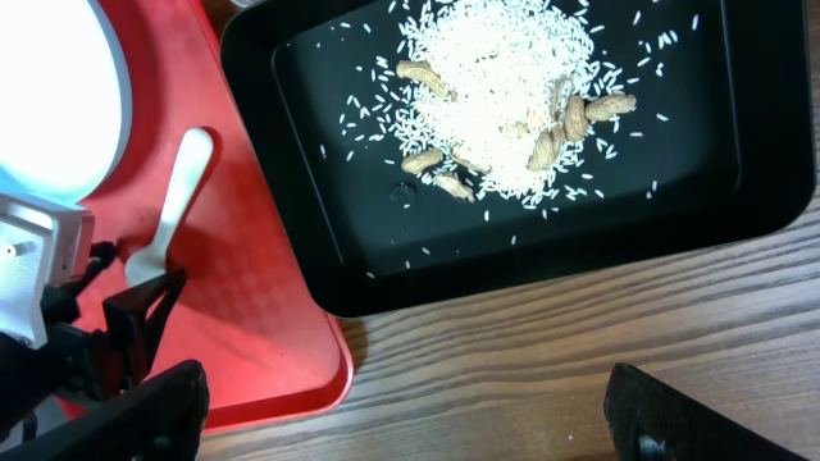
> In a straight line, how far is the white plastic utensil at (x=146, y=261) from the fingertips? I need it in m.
0.301 m.
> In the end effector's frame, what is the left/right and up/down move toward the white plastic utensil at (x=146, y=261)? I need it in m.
Left by 0.202 m and down by 0.084 m.
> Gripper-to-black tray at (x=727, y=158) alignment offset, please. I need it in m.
Right by 0.178 m and up by 0.012 m.
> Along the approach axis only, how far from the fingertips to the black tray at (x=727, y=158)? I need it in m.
0.154 m.
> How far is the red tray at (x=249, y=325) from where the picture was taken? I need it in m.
0.325 m.
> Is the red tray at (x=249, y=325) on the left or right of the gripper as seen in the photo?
Left.
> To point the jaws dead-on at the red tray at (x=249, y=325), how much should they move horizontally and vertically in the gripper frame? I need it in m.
Left by 0.124 m and down by 0.132 m.
